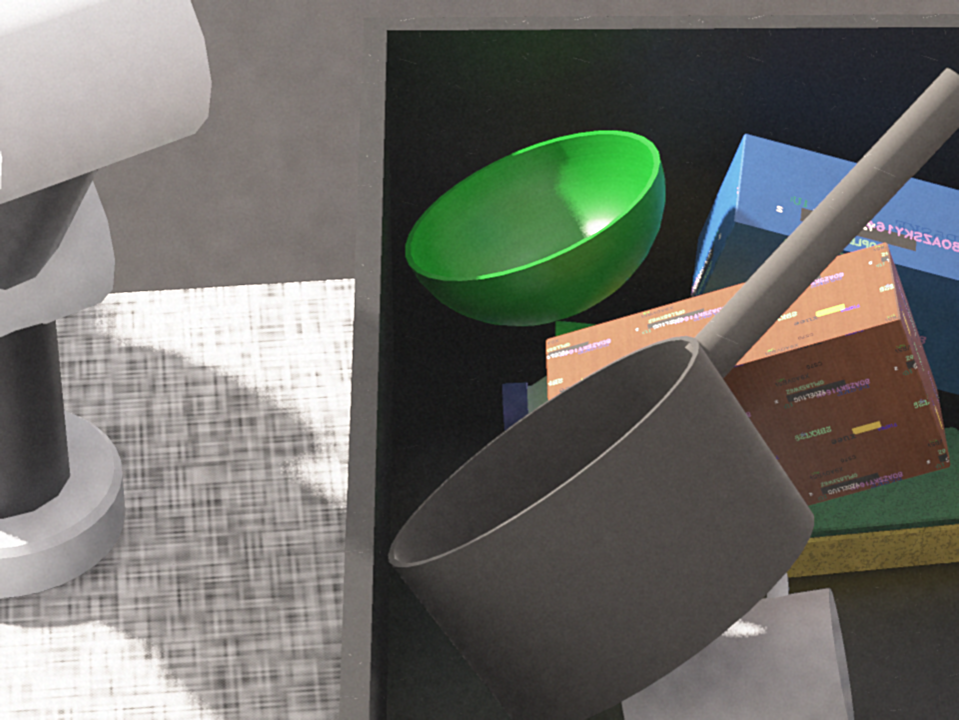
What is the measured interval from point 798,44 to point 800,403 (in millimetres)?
291

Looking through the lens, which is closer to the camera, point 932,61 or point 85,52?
point 85,52

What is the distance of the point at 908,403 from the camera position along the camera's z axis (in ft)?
5.579

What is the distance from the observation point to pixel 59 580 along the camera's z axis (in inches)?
74.39

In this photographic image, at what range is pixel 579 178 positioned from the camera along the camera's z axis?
190.6 cm

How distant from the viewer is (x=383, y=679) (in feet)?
5.729

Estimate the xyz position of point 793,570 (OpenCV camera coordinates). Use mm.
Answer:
(164, 110, 1891)

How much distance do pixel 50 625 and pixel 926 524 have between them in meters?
0.458

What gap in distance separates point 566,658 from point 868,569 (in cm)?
37.4

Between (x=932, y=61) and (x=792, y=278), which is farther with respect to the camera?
(x=932, y=61)

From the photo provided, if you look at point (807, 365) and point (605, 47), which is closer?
point (807, 365)

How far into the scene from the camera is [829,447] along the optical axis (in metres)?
1.715

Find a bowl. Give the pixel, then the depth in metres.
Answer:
[538,224], 1.910 metres

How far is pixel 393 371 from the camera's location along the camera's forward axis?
2.023 meters

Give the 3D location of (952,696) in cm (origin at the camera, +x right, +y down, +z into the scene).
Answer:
(23.9, 17.0, 182.4)

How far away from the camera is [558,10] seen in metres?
2.385

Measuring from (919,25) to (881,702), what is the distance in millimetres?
364

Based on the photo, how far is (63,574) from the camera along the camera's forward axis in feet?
6.198
